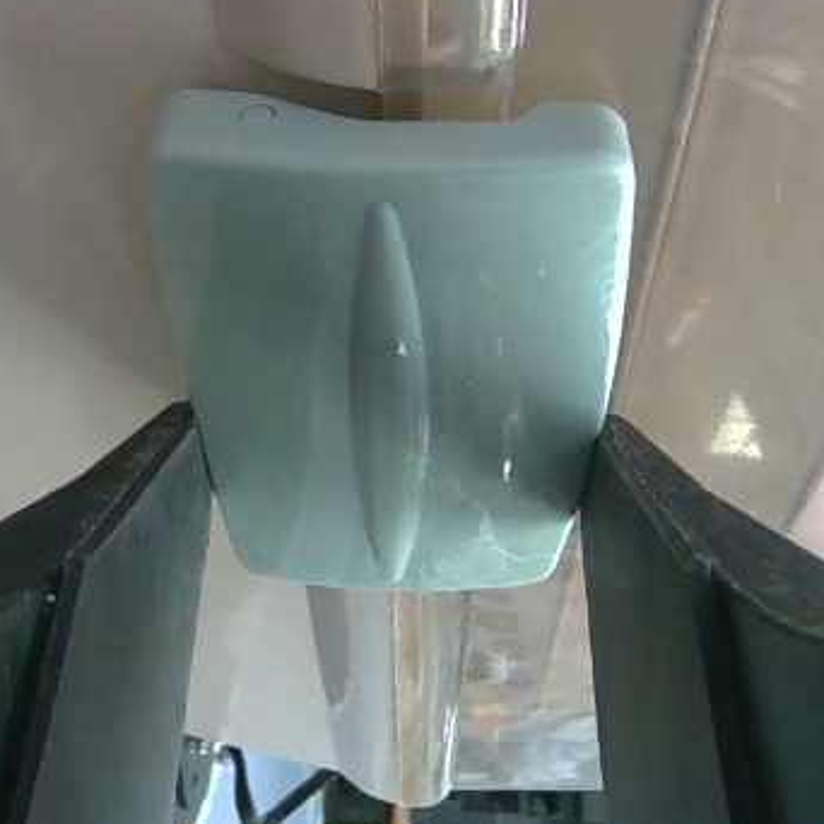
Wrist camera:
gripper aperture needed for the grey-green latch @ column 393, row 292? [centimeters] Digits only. 5.3
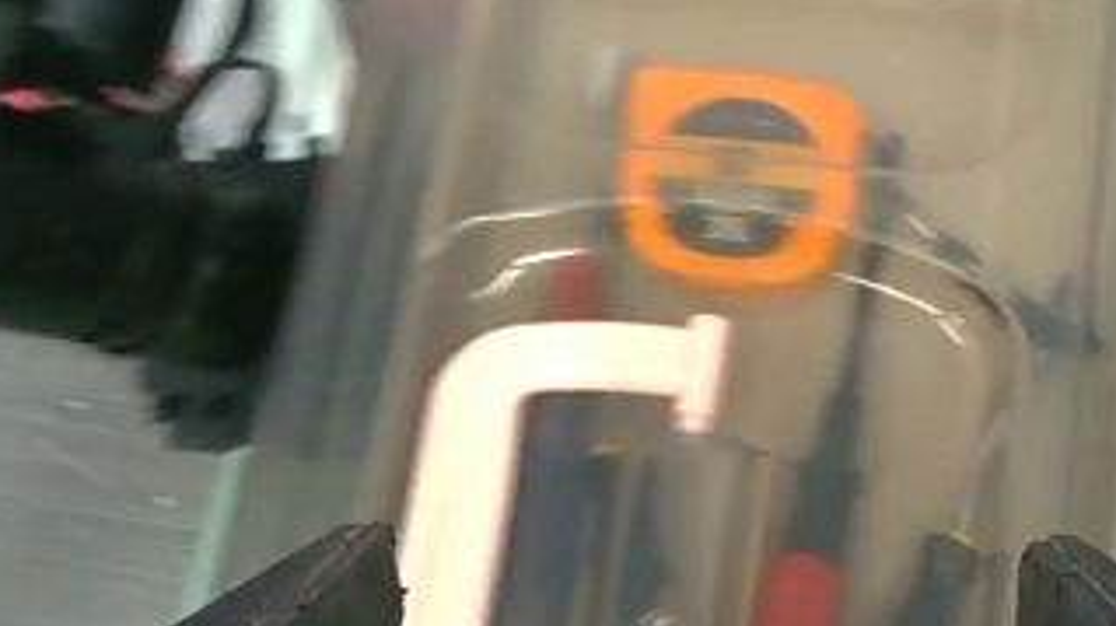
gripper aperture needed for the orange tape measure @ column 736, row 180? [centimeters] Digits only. 5.4
